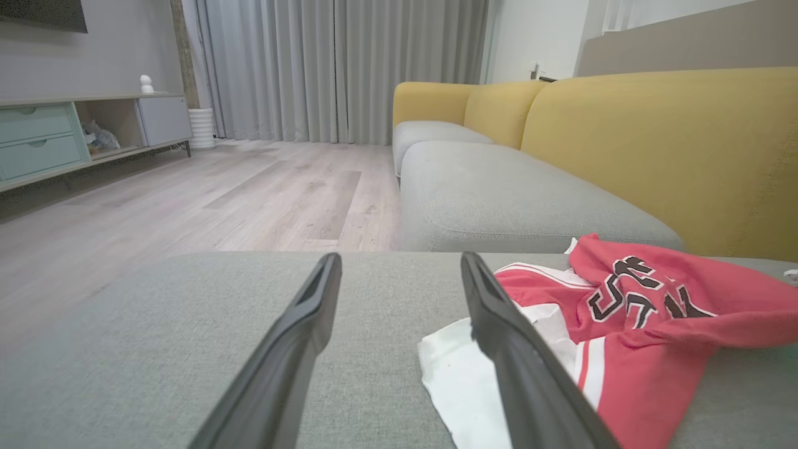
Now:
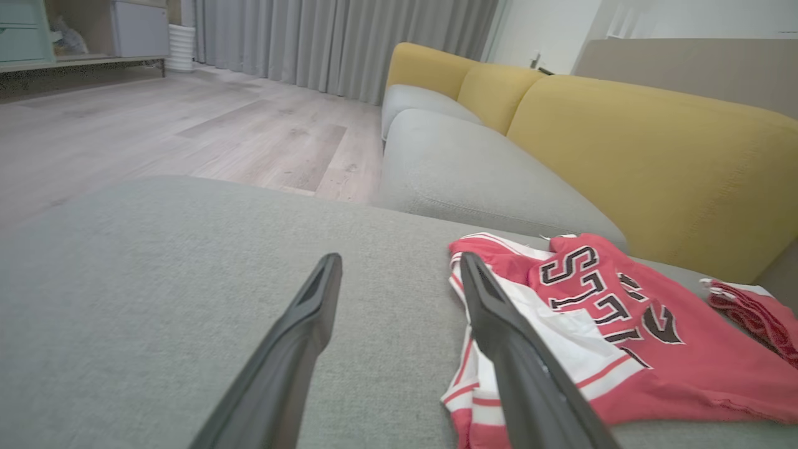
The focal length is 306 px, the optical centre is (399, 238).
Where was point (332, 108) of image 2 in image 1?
[345, 156]
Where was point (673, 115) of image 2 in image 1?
[698, 94]
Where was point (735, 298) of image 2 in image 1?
out of view
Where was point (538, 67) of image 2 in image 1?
[539, 77]
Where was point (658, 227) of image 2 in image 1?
[712, 216]
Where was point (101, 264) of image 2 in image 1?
[107, 369]
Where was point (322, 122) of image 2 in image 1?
[337, 171]
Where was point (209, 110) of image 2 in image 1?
[232, 179]
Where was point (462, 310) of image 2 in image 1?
hidden
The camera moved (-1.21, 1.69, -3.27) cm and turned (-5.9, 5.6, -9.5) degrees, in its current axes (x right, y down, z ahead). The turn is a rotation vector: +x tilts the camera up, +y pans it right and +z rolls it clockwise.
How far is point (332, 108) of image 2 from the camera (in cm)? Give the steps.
Match in image 1: (345, 156)
Lens distortion: small
Corrected for the turn = (345, 156) rotated by (5.9, -5.6, 9.5) degrees = (329, 108)
Shift in x = 329 − 332 = -3 px, too small to triangulate
Depth by eye ≈ 268.2 cm
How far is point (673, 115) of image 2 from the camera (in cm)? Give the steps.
Match in image 1: (698, 94)
Lens distortion: too large to triangulate
Depth by eye ≈ 73.2 cm
